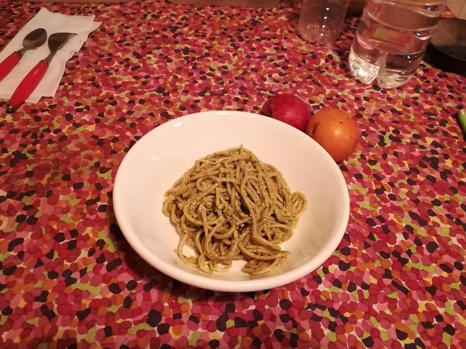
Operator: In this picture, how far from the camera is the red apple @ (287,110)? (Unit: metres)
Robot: ~0.569 metres.
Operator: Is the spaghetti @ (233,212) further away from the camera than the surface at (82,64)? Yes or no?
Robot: No.
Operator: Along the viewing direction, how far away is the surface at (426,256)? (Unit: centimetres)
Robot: ~50.0 centimetres.
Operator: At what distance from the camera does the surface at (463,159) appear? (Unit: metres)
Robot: ~0.594 metres.
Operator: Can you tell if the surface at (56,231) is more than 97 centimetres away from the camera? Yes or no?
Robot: No.
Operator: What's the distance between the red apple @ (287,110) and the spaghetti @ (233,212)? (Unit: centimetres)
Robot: ~15.1 centimetres.
